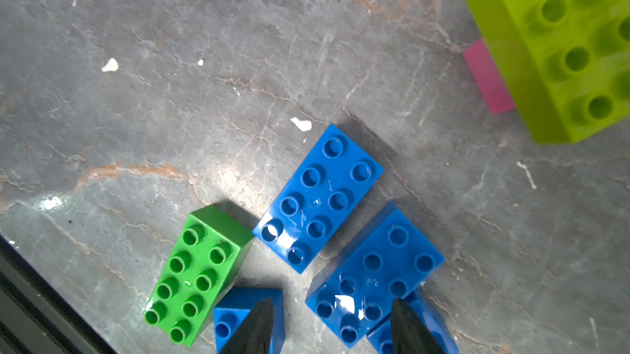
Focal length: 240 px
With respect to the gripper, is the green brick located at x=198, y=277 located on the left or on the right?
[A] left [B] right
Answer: [A] left
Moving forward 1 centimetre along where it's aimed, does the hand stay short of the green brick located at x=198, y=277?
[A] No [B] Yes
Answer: [B] Yes
